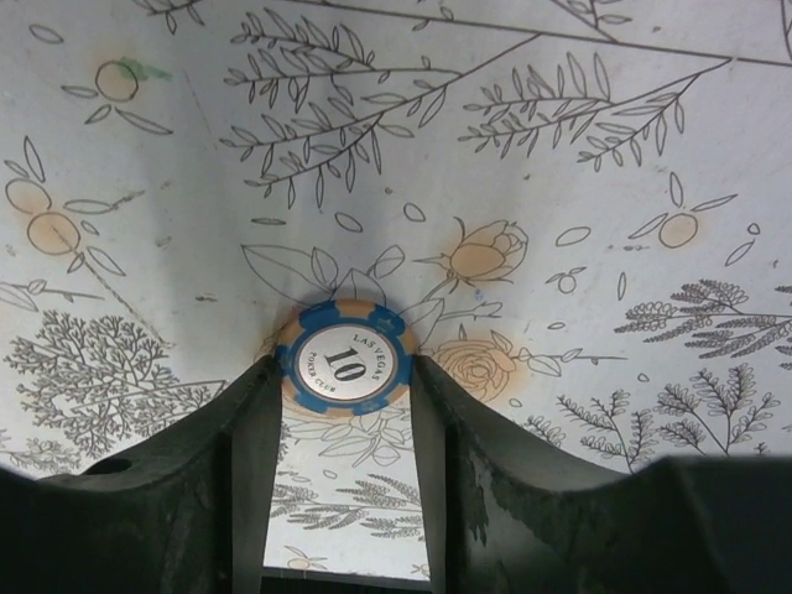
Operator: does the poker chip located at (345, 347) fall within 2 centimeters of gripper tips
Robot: yes
